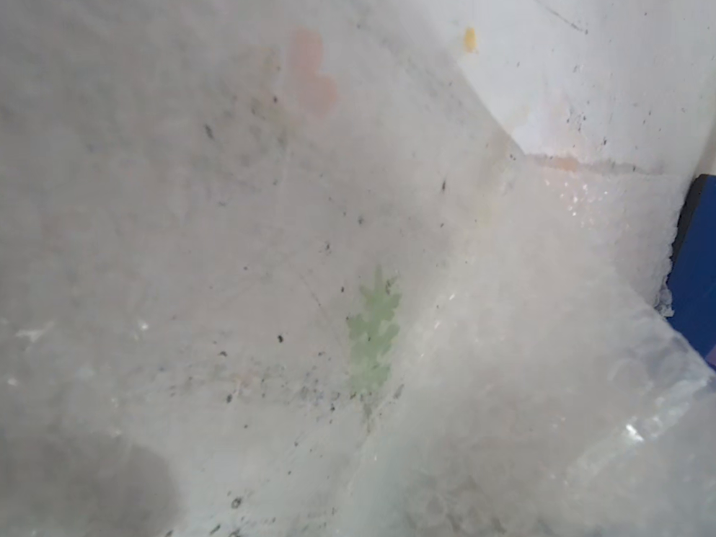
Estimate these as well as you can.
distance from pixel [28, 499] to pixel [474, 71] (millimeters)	133
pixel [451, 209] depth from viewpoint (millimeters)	140
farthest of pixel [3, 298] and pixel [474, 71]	pixel [474, 71]
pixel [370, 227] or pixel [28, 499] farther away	pixel [370, 227]
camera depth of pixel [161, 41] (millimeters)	81
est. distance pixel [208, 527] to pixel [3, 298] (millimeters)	60
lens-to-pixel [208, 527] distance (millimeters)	104
